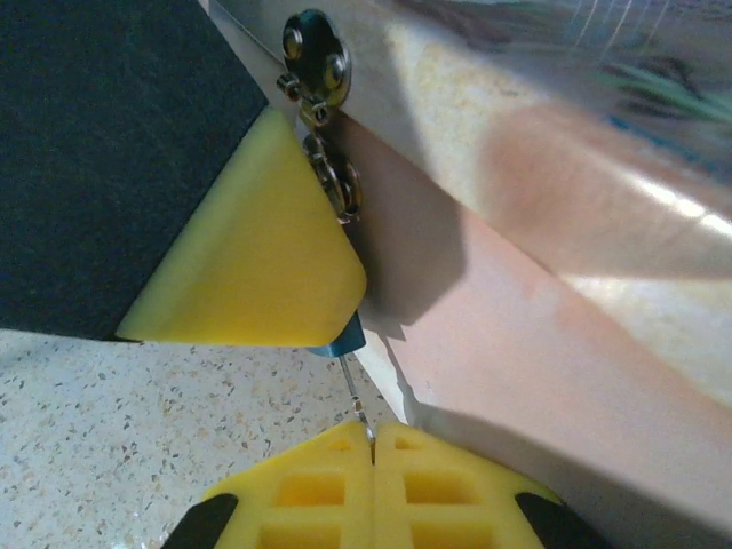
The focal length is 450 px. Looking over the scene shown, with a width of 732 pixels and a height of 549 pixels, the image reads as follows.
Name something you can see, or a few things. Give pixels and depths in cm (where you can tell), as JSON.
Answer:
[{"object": "metal hasp", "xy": [315, 52], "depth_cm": 6.8}, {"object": "key", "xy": [360, 411]}, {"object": "small blue padlock", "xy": [343, 339], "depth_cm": 8.6}]

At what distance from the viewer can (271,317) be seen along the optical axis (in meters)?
0.068

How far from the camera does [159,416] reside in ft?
0.574

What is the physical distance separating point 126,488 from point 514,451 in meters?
0.150

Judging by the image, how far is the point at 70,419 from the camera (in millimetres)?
181

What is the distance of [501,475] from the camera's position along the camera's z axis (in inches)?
2.68

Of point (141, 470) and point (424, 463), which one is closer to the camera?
point (424, 463)

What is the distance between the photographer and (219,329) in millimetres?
61

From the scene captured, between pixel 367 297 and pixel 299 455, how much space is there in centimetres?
3.7

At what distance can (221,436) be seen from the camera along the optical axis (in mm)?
166

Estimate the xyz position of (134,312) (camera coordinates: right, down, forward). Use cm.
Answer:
(-2.8, 0.4, 5.4)

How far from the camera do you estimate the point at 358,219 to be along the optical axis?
0.086 m

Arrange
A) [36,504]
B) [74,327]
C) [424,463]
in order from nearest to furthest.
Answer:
[74,327]
[424,463]
[36,504]

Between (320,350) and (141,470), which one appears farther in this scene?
(141,470)

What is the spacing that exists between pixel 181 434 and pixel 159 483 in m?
0.018

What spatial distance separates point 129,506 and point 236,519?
0.421ft

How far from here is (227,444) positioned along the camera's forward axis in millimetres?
164

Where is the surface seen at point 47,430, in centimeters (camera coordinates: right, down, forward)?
(-13.0, 6.1, 17.9)
